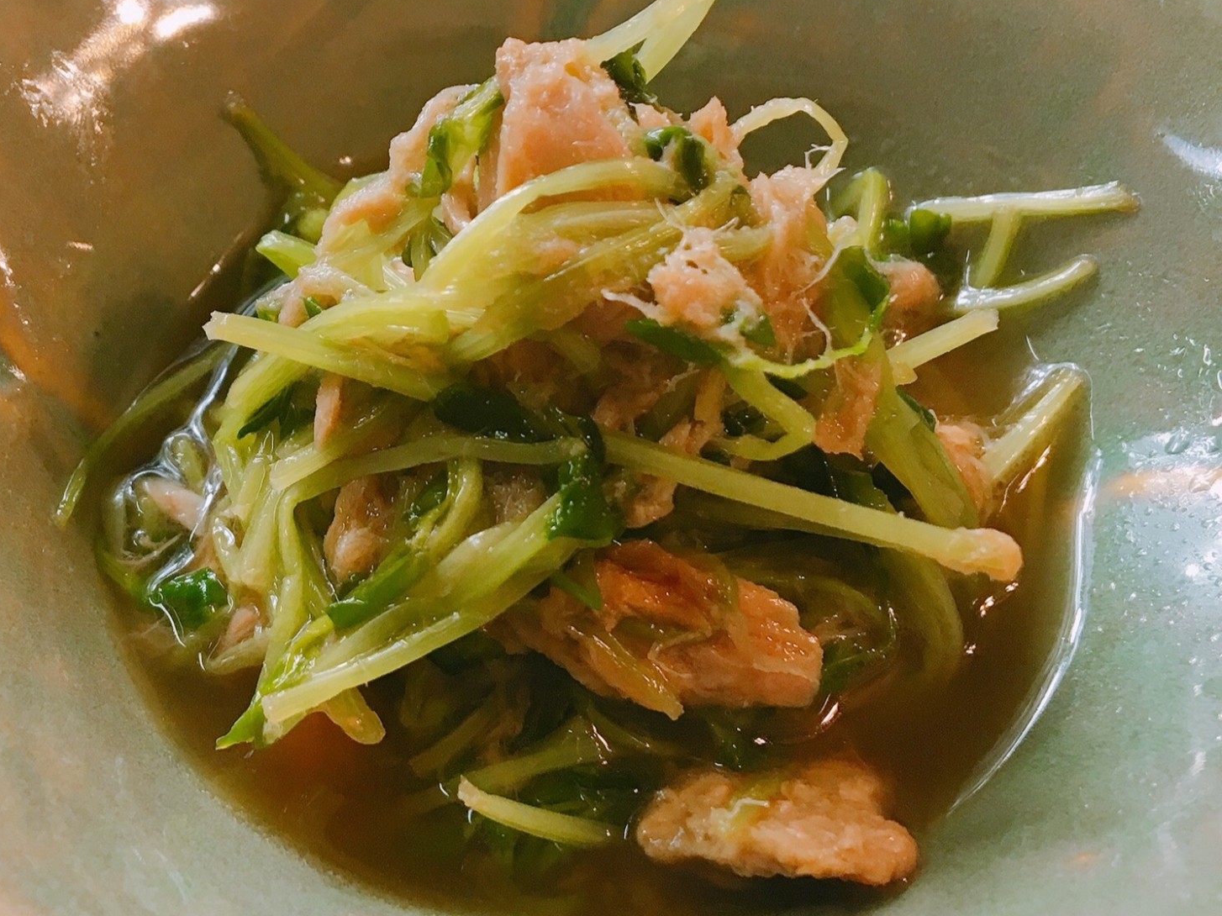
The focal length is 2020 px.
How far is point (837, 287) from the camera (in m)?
0.166
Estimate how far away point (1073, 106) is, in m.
0.185
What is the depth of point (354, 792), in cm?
17.5
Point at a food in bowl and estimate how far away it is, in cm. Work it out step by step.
Location: (598, 501)
Edges: (119, 585), (1077, 400)
Size in pixels = √((1077 - 119)² + (585 - 400)²) = 976 px
Real size ≈ 8.3 cm
Depth = focal length × real size / size in pixels = 2020 × 8.3 / 976 = 17.2 cm
